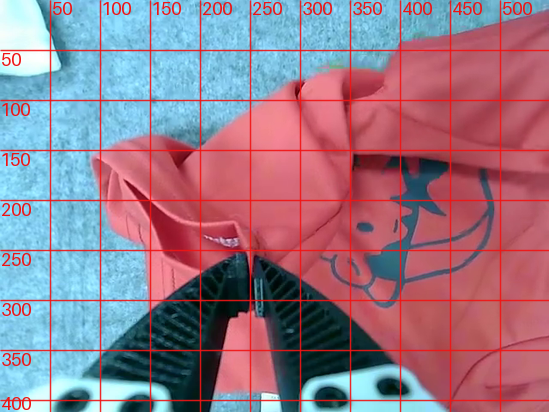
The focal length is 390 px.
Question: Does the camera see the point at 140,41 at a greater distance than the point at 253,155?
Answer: Yes.

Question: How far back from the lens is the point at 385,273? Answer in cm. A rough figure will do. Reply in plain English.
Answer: Judging by eye, the point at 385,273 is 23 centimeters from the camera.

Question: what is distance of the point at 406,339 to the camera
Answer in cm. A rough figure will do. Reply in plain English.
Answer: Relative to the camera, the point at 406,339 sits at a depth of 23 centimeters.

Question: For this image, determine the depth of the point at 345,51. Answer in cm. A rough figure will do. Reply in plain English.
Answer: From the viewpoint of this photo, the point at 345,51 is 23 centimeters away.

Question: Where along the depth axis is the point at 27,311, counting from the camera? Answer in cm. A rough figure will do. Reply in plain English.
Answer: In camera coordinates, the point at 27,311 has a depth of 23 centimeters.

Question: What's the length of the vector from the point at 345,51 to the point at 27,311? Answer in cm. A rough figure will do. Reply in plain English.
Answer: The distance from the point at 345,51 to the point at 27,311 is 24 centimeters.

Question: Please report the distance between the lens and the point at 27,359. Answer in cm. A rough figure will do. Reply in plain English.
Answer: The distance between the lens and the point at 27,359 is 24 centimeters.

